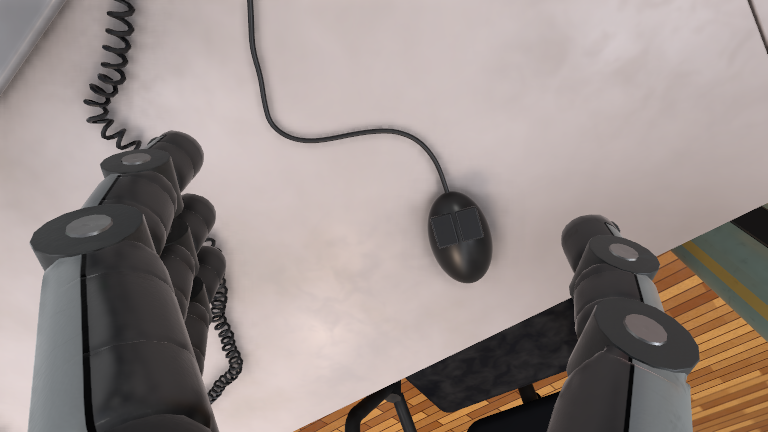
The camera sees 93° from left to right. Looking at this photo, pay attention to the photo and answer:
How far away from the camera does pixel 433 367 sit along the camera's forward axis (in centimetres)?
90.9

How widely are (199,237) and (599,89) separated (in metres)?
0.317

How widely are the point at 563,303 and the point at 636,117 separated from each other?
1.896 feet

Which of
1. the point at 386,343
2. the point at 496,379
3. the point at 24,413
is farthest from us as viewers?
the point at 496,379

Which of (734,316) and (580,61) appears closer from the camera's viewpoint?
(580,61)

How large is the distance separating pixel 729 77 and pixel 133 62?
0.477 metres

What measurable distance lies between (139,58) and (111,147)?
92mm

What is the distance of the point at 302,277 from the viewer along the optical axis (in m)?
0.412

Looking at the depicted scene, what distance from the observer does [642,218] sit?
14.37 inches

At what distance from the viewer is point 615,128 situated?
1.038 ft

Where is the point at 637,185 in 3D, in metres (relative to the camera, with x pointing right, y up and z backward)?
(0.239, 0.029, -0.345)

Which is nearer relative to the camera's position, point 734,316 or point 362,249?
point 362,249

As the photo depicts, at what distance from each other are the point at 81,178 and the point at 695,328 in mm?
2047

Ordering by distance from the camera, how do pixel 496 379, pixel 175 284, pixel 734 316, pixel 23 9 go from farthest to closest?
pixel 734 316, pixel 496 379, pixel 23 9, pixel 175 284

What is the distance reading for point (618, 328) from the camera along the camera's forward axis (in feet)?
0.275

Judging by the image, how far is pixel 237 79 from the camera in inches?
11.75

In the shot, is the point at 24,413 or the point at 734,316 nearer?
the point at 24,413

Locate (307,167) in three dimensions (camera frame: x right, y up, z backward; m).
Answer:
(-0.071, 0.045, -0.340)

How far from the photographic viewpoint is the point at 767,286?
59.9 centimetres

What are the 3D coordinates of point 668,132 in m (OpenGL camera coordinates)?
(0.247, 0.073, -0.318)

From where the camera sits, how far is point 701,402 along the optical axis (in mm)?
1812

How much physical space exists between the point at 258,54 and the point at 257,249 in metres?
0.196

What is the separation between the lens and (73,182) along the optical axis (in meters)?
0.351
